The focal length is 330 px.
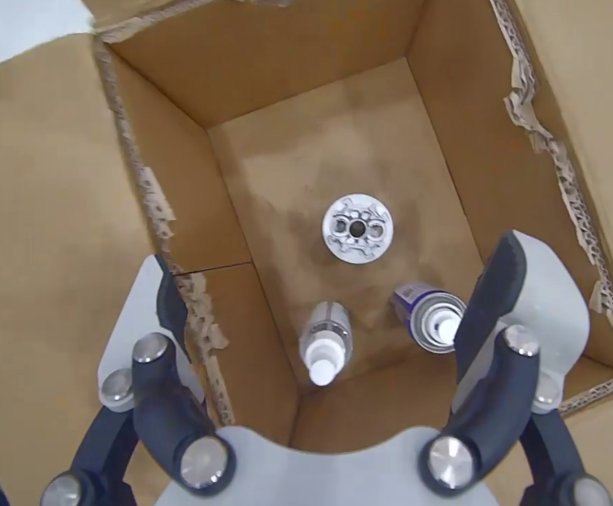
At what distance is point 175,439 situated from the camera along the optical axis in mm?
67

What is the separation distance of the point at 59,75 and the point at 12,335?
0.471 ft

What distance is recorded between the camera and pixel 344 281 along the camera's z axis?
12.96 inches

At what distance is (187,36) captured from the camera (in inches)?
8.23

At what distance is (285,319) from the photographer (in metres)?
0.337

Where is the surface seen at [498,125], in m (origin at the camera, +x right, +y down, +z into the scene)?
(0.134, -0.087, 0.210)

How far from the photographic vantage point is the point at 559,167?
0.171 m

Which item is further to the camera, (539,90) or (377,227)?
(377,227)

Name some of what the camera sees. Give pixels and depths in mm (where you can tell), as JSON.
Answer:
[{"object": "white spray bottle", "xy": [323, 340]}, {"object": "round white metal disc", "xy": [355, 229], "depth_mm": 284}, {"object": "purple-labelled spray can", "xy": [431, 317], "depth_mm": 227}]

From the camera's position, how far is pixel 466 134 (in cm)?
25.6

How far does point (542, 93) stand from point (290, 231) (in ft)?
0.773

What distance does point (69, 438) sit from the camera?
190 mm

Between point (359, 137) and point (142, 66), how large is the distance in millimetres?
191

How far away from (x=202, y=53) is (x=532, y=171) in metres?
0.242

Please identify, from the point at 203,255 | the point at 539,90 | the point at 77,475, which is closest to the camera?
the point at 77,475

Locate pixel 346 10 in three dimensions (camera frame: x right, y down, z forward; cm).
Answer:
(2.7, -17.8, 22.4)

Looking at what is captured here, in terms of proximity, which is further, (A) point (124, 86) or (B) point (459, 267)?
(B) point (459, 267)

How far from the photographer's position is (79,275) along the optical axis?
189 millimetres
